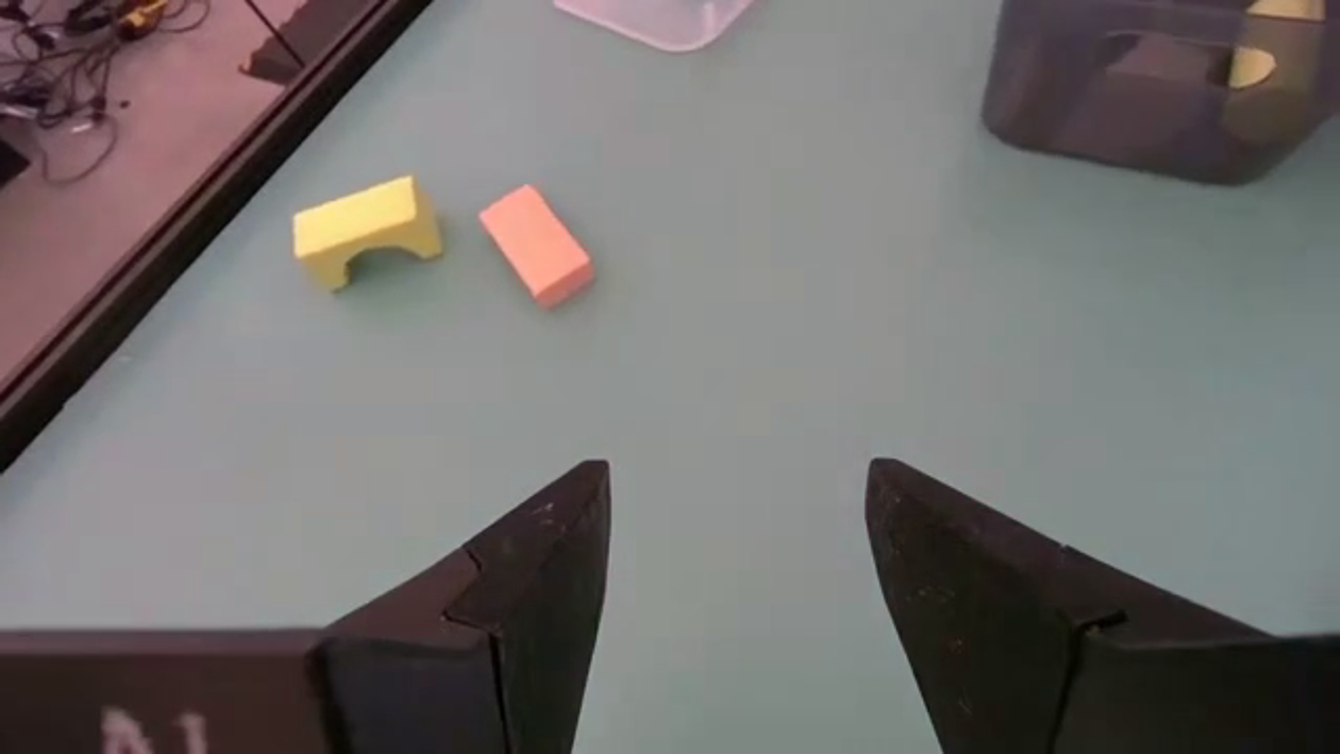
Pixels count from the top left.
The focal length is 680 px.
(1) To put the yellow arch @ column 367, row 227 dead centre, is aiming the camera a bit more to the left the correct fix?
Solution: yes
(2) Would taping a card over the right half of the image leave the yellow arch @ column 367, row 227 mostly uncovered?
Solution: yes
